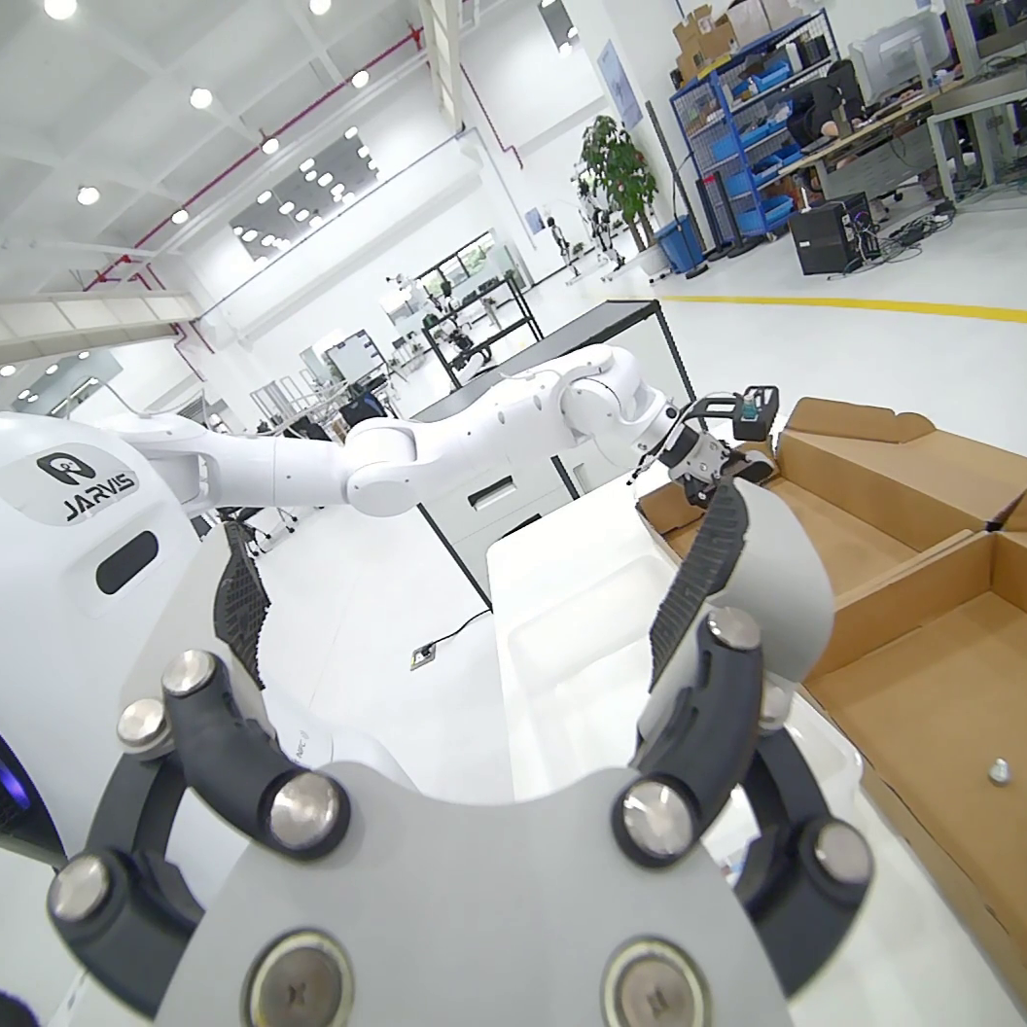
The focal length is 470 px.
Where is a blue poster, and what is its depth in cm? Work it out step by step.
Position in the image: (613, 79)
Opposite edges: (602, 48), (636, 126)
Apparent size = √((636 − 602)² + (126 − 48)²) = 85 px
Actual size ≈ 67.5 cm
Depth = focal length × actual size ÷ apparent size = 470 × 67.5 ÷ 85 = 373.2 cm
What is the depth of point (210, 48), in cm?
374.3
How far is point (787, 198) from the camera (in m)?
3.75
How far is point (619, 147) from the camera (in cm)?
410.3
